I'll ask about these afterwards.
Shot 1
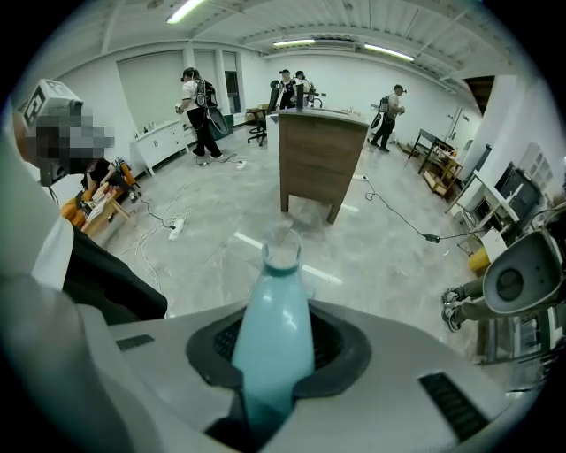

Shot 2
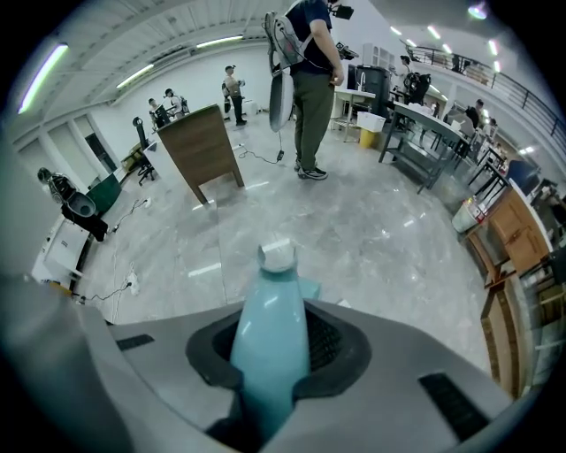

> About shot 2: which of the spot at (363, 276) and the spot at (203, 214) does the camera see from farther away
The spot at (203, 214).
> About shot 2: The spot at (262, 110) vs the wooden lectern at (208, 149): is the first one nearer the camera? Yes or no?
No.
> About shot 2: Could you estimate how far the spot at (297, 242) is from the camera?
871 millimeters.
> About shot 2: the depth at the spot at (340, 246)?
831 millimeters.
